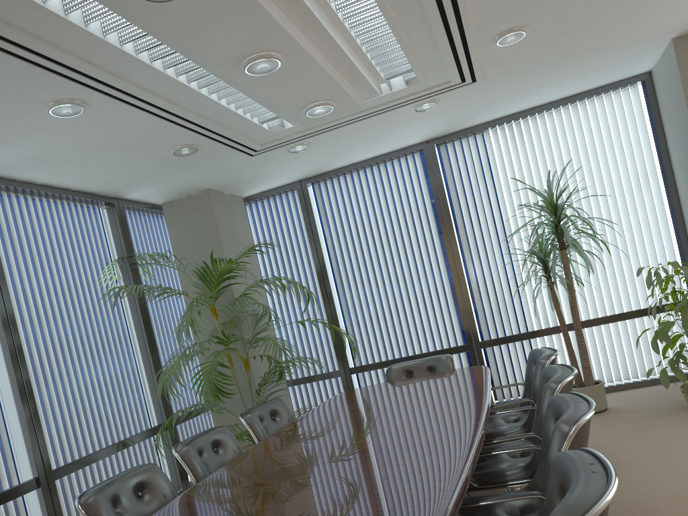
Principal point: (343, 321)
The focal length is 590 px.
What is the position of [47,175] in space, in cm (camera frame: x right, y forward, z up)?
(-237, 472, 116)

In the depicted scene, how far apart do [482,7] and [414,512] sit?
3062 millimetres

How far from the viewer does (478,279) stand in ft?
21.4

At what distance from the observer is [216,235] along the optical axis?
20.7 feet

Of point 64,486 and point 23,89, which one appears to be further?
point 64,486

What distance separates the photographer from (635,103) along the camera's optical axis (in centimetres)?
593

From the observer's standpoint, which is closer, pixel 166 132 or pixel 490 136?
pixel 166 132

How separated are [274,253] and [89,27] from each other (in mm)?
4420

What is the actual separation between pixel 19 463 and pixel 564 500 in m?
4.11

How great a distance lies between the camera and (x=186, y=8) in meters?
2.53

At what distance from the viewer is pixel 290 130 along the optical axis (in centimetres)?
502

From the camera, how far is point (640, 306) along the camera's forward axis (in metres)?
6.04

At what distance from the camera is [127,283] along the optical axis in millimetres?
5814

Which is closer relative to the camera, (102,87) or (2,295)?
(102,87)

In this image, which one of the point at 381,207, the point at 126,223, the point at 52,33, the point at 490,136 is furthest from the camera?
the point at 381,207

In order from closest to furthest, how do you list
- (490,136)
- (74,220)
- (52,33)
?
(52,33)
(74,220)
(490,136)

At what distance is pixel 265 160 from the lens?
18.9 feet

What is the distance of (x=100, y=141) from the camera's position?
4283 mm

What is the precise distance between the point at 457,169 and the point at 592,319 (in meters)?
2.14

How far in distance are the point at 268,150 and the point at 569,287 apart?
3.01 m

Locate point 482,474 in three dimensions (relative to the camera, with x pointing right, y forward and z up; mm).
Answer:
(745, 3182, -825)

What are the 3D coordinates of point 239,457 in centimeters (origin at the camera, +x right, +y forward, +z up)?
(-61, 349, -80)

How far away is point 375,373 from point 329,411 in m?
2.60
